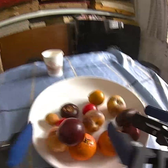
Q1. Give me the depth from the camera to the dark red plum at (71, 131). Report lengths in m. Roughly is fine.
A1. Roughly 0.13 meters from the viewpoint.

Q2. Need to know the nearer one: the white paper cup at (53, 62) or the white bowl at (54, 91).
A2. The white bowl is closest.

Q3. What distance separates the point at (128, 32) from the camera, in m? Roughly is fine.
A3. Around 1.23 meters.

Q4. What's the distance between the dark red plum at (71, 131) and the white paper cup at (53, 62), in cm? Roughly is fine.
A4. Close to 27 centimeters.

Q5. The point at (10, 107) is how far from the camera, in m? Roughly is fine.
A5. I'd estimate 0.24 meters.

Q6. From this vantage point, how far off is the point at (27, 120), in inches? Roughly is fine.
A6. The camera is 8 inches from the point at (27, 120).

